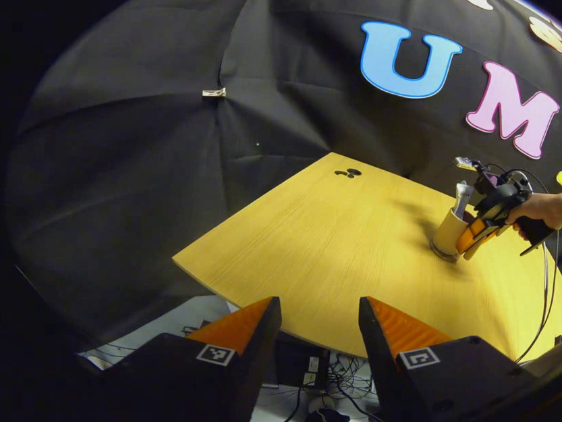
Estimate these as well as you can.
[INFO] camera range to the spot at (465, 133): 48.5 centimetres
[INFO] spatial distance the spot at (289, 333) to the spot at (287, 121): 76.2 centimetres
[INFO] farther item, the spot at (417, 185) vs the spot at (289, 333): the spot at (417, 185)
[INFO] the spot at (175, 82) depth estimate: 47.7 centimetres
[INFO] camera range to the spot at (188, 194): 69.9 centimetres
[INFO] distance camera to the spot at (425, 157): 63.5 centimetres
[INFO] measured depth of the spot at (287, 121): 75.8 centimetres
